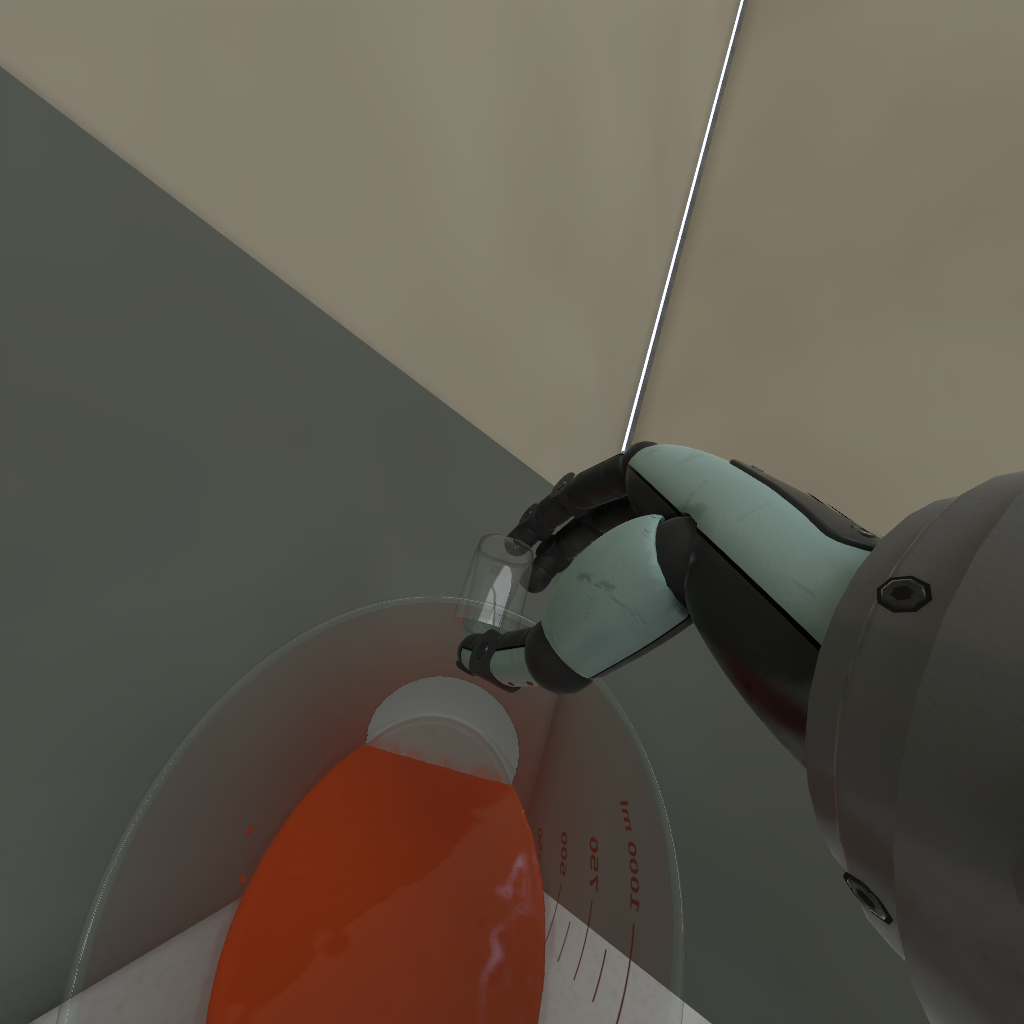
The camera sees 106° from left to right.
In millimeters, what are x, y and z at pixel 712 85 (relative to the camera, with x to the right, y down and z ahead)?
(394, -839, 754)

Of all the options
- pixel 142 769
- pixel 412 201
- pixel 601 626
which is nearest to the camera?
pixel 601 626

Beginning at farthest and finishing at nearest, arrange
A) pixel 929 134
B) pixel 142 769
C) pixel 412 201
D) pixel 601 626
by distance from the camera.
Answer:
pixel 929 134, pixel 412 201, pixel 142 769, pixel 601 626

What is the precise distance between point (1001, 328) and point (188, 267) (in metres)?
0.866

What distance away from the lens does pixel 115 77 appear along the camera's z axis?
13.3 cm

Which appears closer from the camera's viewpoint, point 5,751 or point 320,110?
point 5,751

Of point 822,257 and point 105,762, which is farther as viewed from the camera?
point 822,257

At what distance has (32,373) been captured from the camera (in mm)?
129

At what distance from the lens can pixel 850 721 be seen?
37 mm

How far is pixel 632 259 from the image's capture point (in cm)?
57.4

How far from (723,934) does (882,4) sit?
4.927 feet

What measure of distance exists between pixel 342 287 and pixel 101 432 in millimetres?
132

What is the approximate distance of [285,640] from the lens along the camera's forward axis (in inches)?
8.80

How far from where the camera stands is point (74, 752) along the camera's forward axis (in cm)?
15.6

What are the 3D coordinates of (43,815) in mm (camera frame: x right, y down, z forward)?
(-186, 120, 152)

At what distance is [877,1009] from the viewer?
16.81 inches

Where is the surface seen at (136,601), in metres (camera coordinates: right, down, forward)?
(-0.160, 0.038, 0.163)

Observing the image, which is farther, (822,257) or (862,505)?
(822,257)

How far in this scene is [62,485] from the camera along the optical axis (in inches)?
5.49

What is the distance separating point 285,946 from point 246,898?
0.065ft

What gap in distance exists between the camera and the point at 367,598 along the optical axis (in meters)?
0.269

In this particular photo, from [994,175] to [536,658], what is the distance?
96.9 centimetres

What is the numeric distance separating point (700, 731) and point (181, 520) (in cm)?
65.6
